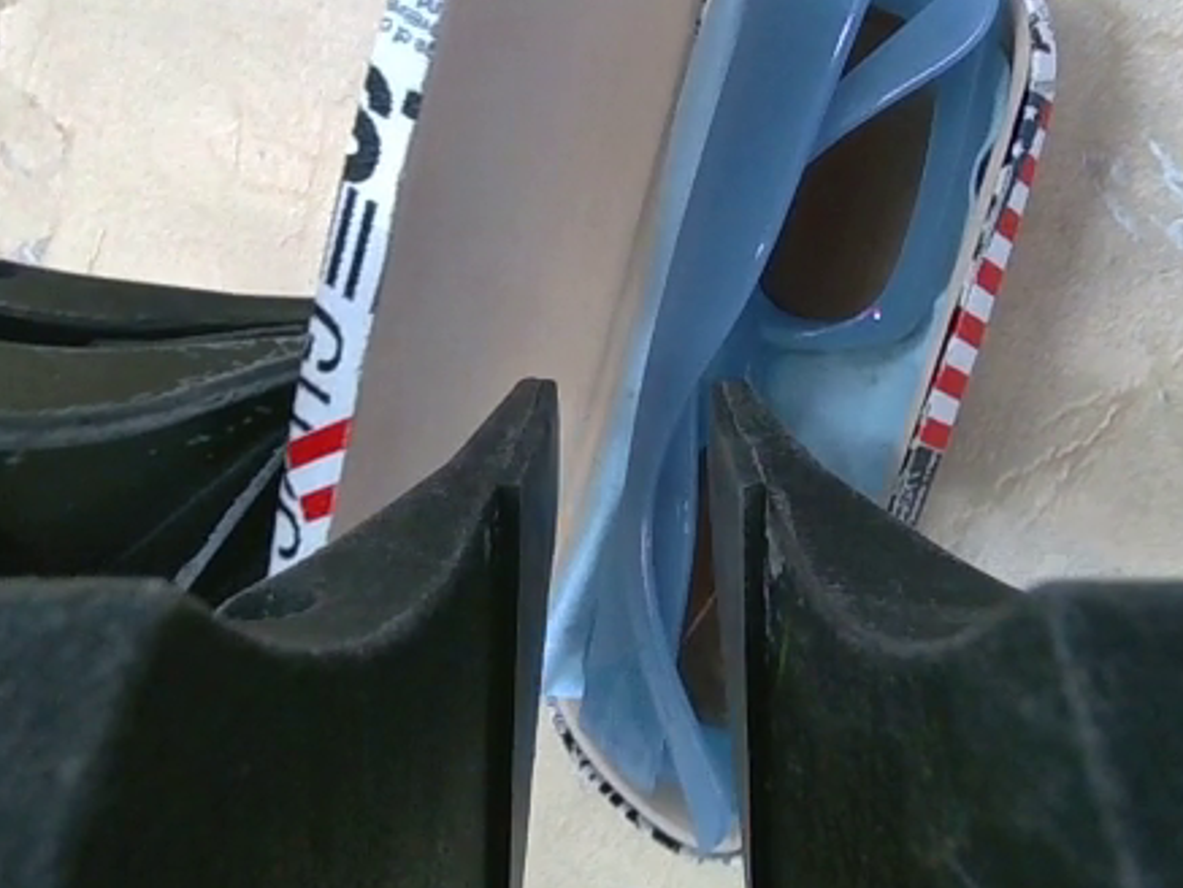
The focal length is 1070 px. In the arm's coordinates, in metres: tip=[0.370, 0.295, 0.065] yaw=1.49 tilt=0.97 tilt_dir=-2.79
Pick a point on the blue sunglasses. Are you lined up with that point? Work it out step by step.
Blue sunglasses: pixel (827, 139)
Spot straight below the gripper: (703, 382)
Gap right in the picture ≈ 0.018 m
Gap up in the picture ≈ 0.038 m
Picture right, in the arm's axes = (cos(yaw), sin(yaw)) = (cos(1.49), sin(1.49)) = (0.081, 0.997)
Picture up, in the arm's axes = (-sin(yaw), cos(yaw)) = (-0.997, 0.081)
Move = gap right · picture right + gap up · picture up = 0.018 · (0.081, 0.997) + 0.038 · (-0.997, 0.081) = (-0.036, 0.021) m
Goal = tip + move = (0.370, 0.295) + (-0.036, 0.021) = (0.334, 0.316) m
Distance to move = √((-0.036)² + 0.021²) = 0.042 m
Lined up (within 0.02 m)? 0.042 ≥ 0.02, so no
